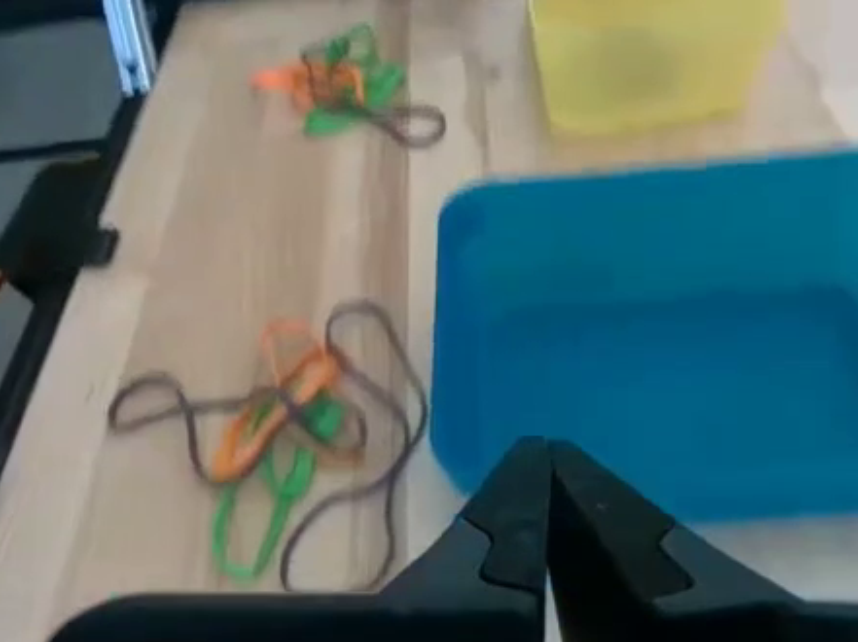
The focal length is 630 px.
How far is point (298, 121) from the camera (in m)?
0.40
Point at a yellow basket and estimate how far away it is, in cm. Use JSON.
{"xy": [650, 61], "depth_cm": 32.0}
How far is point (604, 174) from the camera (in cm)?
24.1
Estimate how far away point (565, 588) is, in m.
0.09
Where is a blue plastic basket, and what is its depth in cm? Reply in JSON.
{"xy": [746, 321], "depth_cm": 27.7}
